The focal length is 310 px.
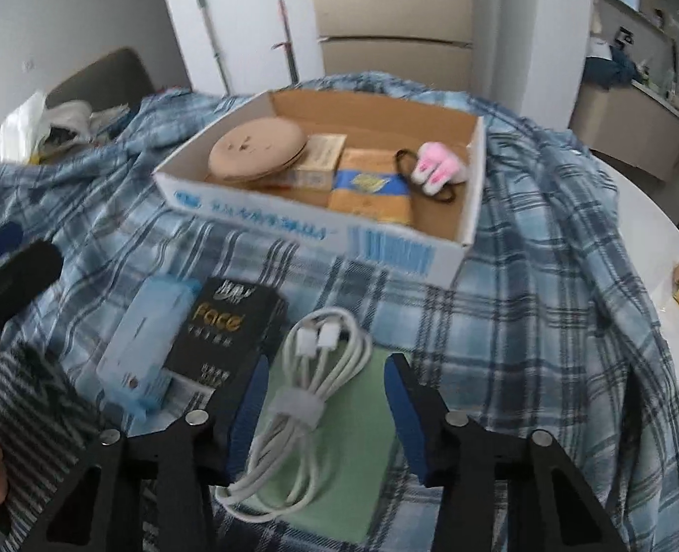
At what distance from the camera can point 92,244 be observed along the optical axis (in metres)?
0.205

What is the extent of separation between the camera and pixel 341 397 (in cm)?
13.6

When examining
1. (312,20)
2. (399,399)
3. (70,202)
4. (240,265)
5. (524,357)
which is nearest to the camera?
(399,399)

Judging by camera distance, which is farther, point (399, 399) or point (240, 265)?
point (240, 265)

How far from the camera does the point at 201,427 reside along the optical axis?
2.72 inches

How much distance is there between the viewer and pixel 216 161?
215 millimetres

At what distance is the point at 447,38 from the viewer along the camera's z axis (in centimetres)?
73.1

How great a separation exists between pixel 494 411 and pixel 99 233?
332 mm

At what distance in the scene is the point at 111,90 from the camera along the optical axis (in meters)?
0.575

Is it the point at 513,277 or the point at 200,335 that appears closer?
the point at 200,335

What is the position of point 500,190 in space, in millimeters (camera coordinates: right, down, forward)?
(136, -72, 224)

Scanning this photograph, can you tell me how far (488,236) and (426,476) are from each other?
0.181m

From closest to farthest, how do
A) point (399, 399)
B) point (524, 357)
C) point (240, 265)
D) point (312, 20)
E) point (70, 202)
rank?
point (399, 399) → point (524, 357) → point (240, 265) → point (70, 202) → point (312, 20)

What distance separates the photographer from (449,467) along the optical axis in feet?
0.197

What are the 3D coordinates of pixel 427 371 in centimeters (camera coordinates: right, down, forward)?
(4.6, 4.9, 14.8)

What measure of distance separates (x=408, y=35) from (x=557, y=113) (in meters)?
0.681

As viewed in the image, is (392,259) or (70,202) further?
(70,202)

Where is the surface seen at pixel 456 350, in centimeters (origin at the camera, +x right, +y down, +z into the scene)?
(6.4, 4.0, 15.4)

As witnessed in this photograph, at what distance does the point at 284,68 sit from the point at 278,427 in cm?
169.9

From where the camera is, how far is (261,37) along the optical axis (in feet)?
3.885

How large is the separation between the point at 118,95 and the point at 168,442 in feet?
3.272

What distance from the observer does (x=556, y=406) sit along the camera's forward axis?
0.393 ft

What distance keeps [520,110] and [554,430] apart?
1284 mm
